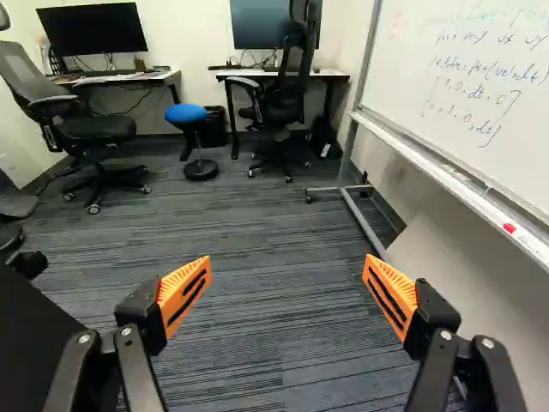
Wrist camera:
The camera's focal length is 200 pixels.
- d(the blue-topped round stool located at (186, 112), the surface at (107, 10)) (feet): 4
- d(the soft black bag located at (323, 138), the surface at (413, 18)) (feet): 5
- d(the surface at (325, 75), the surface at (389, 69)) (feet): 4
- d(the surface at (279, 221), the surface at (70, 61)) (feet): 9
- which nearer the blue-topped round stool located at (186, 112) or the soft black bag located at (323, 138): blue-topped round stool
- depth to the surface at (325, 75) (feet): 6
- greater camera distance (the surface at (70, 61), the surface at (413, 18)): surface at (70, 61)
